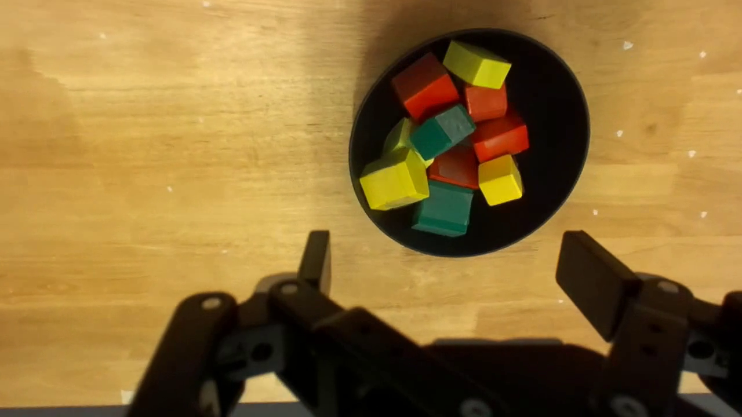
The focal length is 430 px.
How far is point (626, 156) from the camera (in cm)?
37.6
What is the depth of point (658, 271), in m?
0.44
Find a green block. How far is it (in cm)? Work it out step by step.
Pixel: (443, 130)
Endpoints: (414, 148), (469, 116)
Size in the image = sqrt((469 - 414)**2 + (148 - 116)**2) = 64 px
Actual size ~ 4.6 cm
Distance = focal length * actual size / size in the image = 430 * 4.6 / 64 = 30.9 cm
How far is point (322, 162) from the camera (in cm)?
37.2
